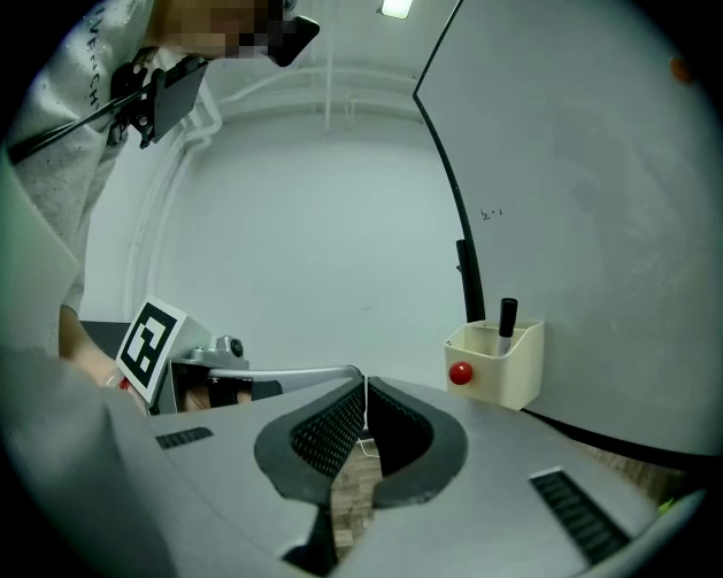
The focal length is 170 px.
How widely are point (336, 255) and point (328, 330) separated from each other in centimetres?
60.1

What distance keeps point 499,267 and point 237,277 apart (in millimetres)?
1606

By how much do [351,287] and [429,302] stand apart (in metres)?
0.700

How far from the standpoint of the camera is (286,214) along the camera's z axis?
138.1 cm

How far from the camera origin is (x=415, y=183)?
64.77 inches

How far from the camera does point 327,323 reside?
131.6 cm

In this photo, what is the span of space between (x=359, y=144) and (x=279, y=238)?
4.561 feet

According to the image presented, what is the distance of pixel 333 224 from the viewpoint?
56.33 inches

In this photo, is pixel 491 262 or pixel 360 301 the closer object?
pixel 491 262

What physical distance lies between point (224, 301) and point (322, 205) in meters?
1.171

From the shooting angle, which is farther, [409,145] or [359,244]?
[409,145]

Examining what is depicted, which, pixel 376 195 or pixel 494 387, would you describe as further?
pixel 376 195

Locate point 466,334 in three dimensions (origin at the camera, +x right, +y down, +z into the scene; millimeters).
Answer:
(182, 81, 271)

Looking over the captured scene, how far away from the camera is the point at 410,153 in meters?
1.710

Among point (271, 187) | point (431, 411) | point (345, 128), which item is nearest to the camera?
point (431, 411)

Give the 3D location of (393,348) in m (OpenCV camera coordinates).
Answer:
(0.263, 0.491, 1.370)

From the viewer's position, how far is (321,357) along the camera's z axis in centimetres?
127.7

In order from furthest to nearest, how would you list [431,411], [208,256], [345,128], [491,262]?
[345,128]
[208,256]
[491,262]
[431,411]

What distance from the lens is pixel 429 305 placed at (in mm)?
1468

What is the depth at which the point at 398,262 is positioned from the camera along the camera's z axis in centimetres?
147.5

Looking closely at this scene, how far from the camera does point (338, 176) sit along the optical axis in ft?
4.942

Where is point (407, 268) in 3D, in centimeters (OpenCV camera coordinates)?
(40.2, -18.1, 148.2)

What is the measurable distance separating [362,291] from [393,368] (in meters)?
0.688
